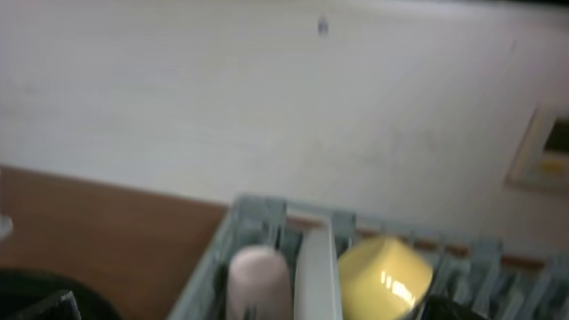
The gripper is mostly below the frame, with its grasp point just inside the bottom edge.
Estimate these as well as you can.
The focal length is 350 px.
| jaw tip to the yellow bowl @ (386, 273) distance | 11 inches. |
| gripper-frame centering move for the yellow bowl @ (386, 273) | 5 inches to the right, 6 inches down. |
